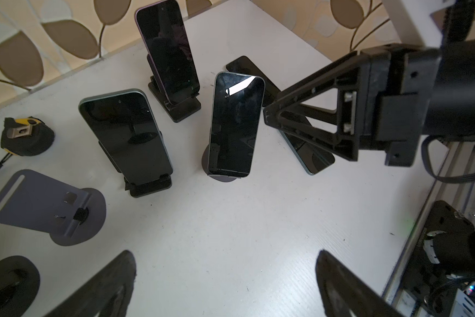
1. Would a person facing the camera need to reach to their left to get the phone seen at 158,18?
no
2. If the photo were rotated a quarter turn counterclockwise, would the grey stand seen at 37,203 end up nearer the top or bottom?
bottom
